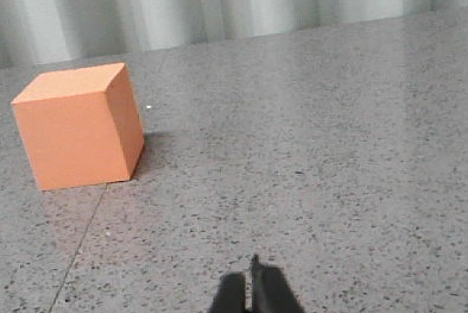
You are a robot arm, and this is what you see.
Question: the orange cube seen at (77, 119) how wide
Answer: ~8.2 cm.

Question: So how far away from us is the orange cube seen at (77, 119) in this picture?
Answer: ~36.3 cm.

